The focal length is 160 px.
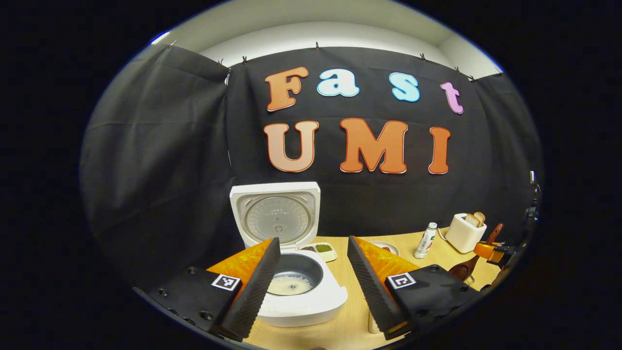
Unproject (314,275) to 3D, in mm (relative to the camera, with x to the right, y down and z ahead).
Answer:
(10, 358, 406)

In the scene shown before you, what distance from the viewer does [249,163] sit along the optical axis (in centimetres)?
98.6

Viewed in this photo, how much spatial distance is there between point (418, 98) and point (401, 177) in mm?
553

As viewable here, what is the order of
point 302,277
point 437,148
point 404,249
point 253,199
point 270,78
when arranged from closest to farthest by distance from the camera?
1. point 253,199
2. point 302,277
3. point 404,249
4. point 437,148
5. point 270,78

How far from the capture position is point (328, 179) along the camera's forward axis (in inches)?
33.89

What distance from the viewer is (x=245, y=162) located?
0.990 meters

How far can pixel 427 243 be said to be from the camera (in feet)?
1.495

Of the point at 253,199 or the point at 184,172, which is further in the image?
the point at 184,172

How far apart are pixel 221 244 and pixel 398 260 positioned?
1.059 meters

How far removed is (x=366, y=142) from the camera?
76.9 centimetres

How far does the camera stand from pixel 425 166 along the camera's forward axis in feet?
2.331

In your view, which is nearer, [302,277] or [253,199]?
[253,199]

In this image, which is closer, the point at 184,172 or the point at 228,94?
the point at 184,172

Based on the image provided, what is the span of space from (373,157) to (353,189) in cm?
23.0

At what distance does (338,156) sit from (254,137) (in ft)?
1.844

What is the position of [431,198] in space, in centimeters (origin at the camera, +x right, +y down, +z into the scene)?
(72.7, 14.8, 72.6)

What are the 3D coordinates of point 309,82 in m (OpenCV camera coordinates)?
(-0.013, -0.655, 0.787)

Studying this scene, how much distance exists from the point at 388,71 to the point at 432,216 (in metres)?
1.061

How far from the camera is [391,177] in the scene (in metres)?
0.770

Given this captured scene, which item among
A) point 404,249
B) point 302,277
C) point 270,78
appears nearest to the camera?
point 302,277

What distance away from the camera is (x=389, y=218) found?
0.809m

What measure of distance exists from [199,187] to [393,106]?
120.1cm

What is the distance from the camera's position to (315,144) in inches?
33.24
